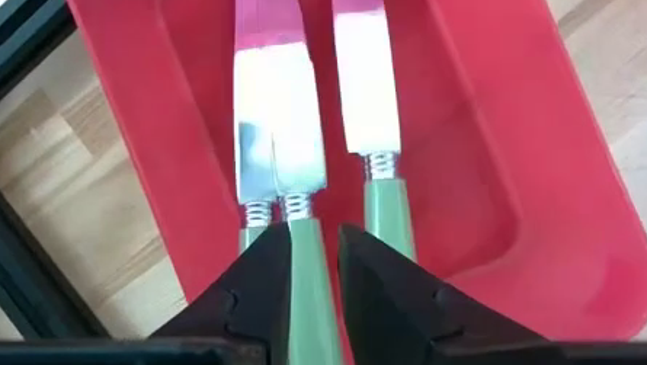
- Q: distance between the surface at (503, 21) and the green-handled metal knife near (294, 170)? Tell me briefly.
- approx 0.081 metres
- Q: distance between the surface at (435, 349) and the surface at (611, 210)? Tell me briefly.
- approx 0.103 metres
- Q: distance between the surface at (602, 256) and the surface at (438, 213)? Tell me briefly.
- approx 0.062 metres
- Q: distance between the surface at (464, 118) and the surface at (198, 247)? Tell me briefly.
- approx 0.118 metres
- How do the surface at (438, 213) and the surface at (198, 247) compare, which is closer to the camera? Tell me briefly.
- The surface at (198, 247) sits closer.
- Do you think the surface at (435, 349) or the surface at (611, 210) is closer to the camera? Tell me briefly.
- The surface at (435, 349) is in front.
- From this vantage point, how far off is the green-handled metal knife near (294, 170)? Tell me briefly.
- Looks like 0.153 metres.
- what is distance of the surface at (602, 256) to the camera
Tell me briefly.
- I'd estimate 0.152 metres.
